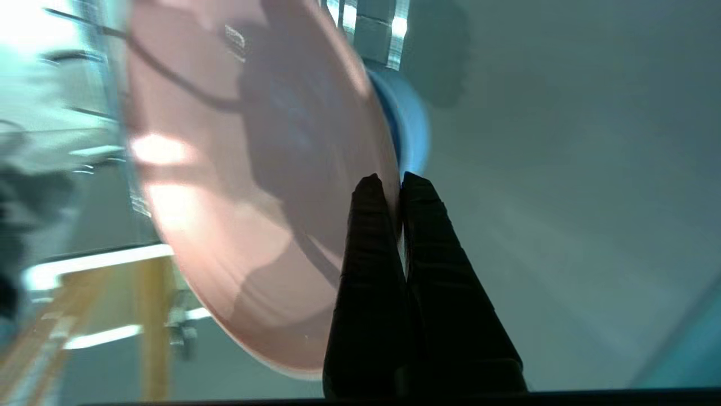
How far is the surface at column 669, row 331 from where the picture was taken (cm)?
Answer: Approximately 22.0 centimeters.
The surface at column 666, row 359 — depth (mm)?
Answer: Approximately 223 millimeters.
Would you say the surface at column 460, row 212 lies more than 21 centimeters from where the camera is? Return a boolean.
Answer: True
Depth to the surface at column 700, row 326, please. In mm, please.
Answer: Approximately 206 millimeters.
